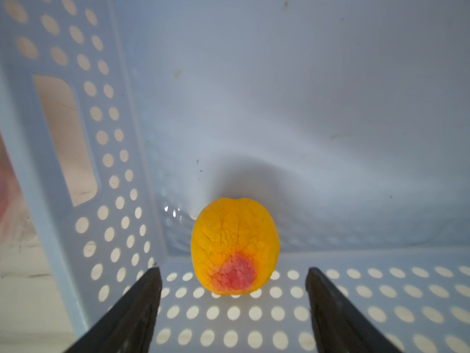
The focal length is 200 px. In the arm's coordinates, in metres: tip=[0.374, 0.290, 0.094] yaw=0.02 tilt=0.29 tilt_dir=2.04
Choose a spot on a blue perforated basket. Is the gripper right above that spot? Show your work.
Blue perforated basket: pixel (341, 112)
Spot straight below the gripper: (237, 254)
Offset right in the image ~ 0.067 m
Offset up in the image ~ 0.078 m
Image right, in the arm's axes = (cos(yaw), sin(yaw)) = (cos(0.02), sin(0.02)) = (1.000, 0.020)
Image up, in the arm's axes = (-sin(yaw), cos(yaw)) = (-0.020, 1.000)
Move = offset right * image right + offset up * image up = 0.067 * (1.000, 0.020) + 0.078 * (-0.020, 1.000) = (0.065, 0.079) m
New position = tip + move = (0.374, 0.290) + (0.065, 0.079) = (0.439, 0.369) m
Distance to move = sqrt(0.065**2 + 0.079**2) = 0.102 m
Lined up (within 0.02 m)? 0.102 >= 0.02, so no
